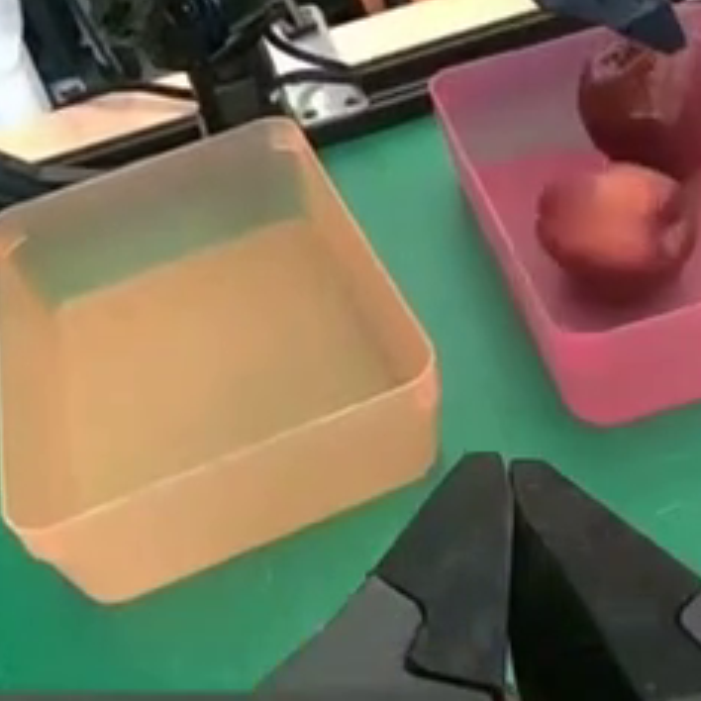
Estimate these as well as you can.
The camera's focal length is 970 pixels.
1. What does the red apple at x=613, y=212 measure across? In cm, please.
7.0cm
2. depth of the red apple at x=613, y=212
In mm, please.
452mm
